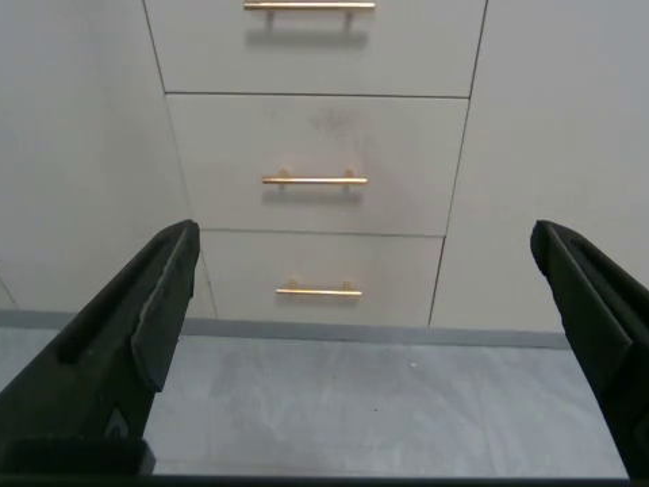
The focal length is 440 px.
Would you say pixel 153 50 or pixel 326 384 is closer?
pixel 153 50

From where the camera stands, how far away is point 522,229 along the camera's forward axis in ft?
2.239

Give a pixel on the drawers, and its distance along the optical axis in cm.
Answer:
(310, 135), 59.6 cm

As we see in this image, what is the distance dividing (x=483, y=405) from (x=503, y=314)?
0.554 feet

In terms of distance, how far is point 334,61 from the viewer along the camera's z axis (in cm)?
52.9

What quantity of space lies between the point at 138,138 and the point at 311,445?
0.560 metres

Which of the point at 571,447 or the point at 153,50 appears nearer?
the point at 153,50

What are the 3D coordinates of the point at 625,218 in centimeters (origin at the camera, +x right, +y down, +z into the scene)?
(46.0, -3.8, 66.1)

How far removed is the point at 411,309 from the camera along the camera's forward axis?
32.34 inches

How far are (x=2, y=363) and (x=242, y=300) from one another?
493mm

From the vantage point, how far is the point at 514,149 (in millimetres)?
592

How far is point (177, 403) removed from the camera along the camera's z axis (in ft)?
2.592

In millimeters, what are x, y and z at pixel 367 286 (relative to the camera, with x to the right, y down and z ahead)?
(76, 75, 784)

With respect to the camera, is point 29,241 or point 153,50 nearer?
point 153,50

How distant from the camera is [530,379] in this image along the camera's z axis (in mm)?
815

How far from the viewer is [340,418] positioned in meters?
0.784

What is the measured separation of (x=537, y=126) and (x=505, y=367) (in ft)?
1.542

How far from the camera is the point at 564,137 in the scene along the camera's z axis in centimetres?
57.6
